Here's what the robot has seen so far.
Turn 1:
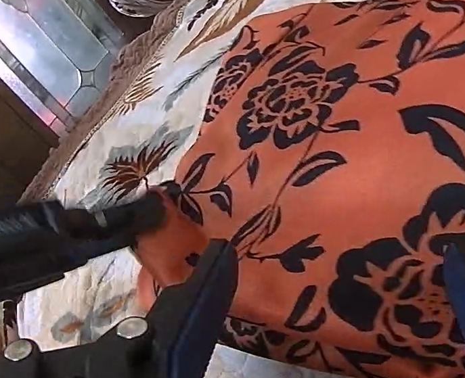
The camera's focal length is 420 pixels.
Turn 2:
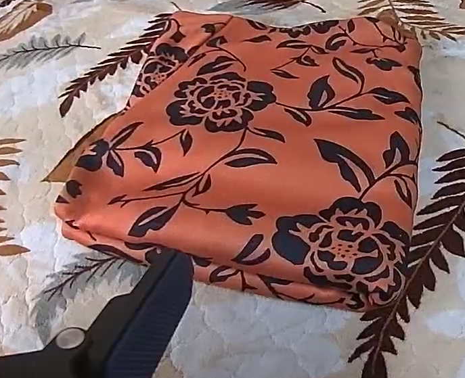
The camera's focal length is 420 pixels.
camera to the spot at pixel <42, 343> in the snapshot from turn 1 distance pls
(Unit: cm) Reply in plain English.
The estimated depth of the spot at pixel <42, 343> in the snapshot from turn 1 from the camera is 37.8 cm.
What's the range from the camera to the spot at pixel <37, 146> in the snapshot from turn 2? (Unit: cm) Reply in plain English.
Judging by eye, the spot at pixel <37, 146> in the snapshot from turn 2 is 38.1 cm from the camera.
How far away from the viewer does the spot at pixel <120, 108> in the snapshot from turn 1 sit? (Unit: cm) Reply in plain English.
From where the picture was taken, the spot at pixel <120, 108> in the snapshot from turn 1 is about 61.3 cm away.
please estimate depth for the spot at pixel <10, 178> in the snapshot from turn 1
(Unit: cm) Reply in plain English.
From the lens, the spot at pixel <10, 178> in the snapshot from turn 1 is about 92.8 cm away.
